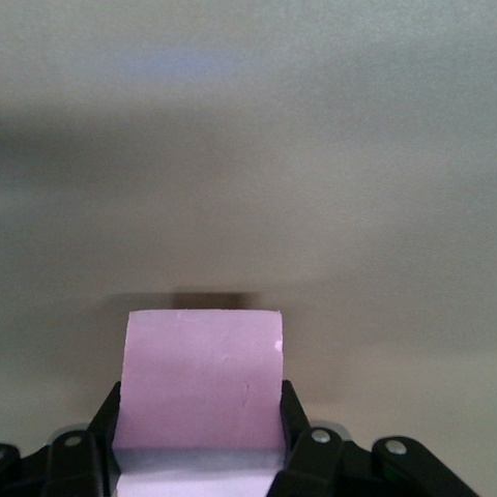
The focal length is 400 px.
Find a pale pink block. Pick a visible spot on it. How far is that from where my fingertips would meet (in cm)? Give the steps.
Where the fingertips would meet: at (205, 396), depth ≈ 16.4 cm
Pale pink block: at (202, 378), depth ≈ 13.3 cm
Forward = object depth − fingertip depth = 13.3 − 16.4 = -3.1 cm
Right of the fingertips ≈ 0.1 cm
Down from the fingertips ≈ -1.7 cm
Total distance = √(forward² + right² + down²) = √((-3.1)² + 0.1² + (-1.7)²) = 3.5 cm
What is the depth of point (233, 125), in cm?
16.0
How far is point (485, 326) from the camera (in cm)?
19.9
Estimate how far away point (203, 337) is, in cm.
14.0
